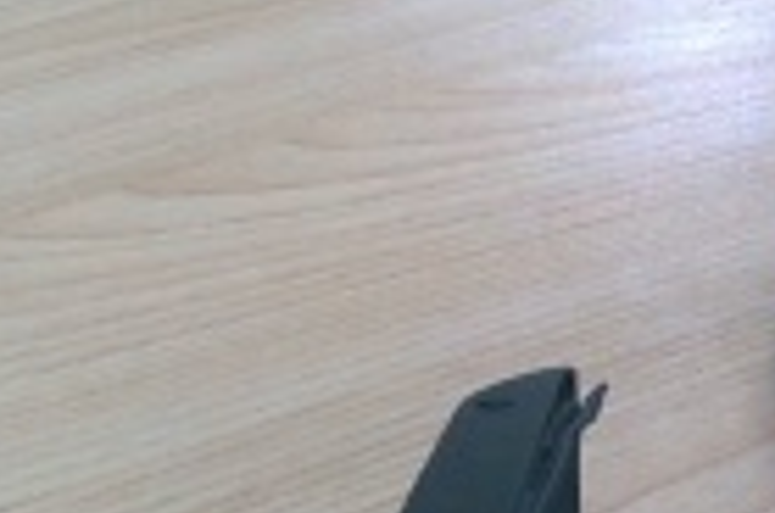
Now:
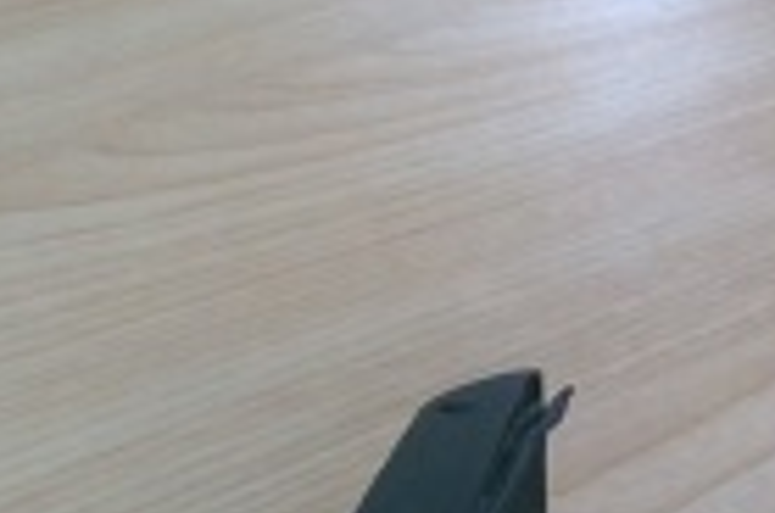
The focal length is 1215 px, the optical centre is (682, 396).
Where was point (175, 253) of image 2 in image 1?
[363, 237]
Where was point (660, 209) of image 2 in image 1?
out of view
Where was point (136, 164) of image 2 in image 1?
[326, 156]
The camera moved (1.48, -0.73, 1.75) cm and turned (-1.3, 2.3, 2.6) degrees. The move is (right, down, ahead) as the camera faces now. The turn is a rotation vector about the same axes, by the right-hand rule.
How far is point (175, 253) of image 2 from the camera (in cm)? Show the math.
Same point in image 1: (363, 237)
Lens distortion: small
Without the rotation = (363, 237) rotated by (1.3, -2.3, -2.6) degrees = (302, 223)
Shift in x = 302 - 175 = 127 px
Pixels from centre = 302 - 682 = -380 px
Depth = (focal length * move right - pixels from centre * move ahead) / shift = (1215 * 1.48 - (-380) * 1.75) / 127 = (1798.2 - (-665)) / 127 = 2463.2 / 127 = 19.4 cm
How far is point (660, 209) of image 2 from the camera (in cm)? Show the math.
Same point in image 1: out of view, so can't triangulate
Estimated depth ~ 20.6 cm
